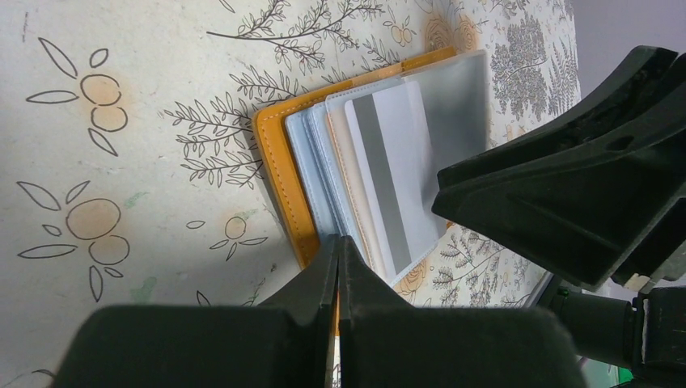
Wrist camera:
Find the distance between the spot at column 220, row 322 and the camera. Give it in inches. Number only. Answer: 1.3
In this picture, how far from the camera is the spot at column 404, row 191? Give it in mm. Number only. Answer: 173
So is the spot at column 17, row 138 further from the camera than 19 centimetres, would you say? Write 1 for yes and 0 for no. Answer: 0
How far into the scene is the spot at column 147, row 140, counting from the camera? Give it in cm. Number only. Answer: 10.7
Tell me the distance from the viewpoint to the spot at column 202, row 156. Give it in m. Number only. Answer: 0.118
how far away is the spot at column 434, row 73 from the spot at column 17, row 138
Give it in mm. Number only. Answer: 177
